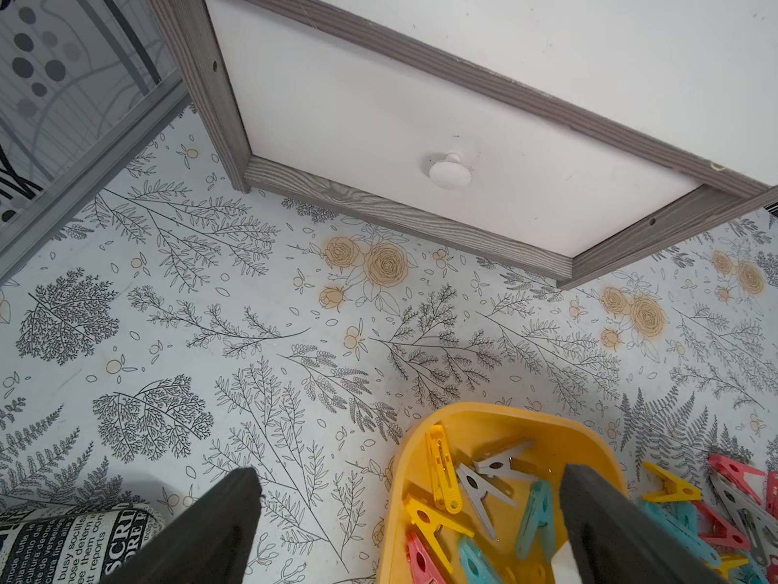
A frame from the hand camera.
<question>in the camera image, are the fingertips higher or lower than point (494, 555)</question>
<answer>Higher</answer>
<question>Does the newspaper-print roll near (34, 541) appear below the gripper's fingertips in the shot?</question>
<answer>Yes</answer>
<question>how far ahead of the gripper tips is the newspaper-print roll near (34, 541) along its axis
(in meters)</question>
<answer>~0.039 meters</answer>
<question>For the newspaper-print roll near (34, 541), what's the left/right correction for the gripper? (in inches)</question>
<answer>Left by 7.8 inches</answer>
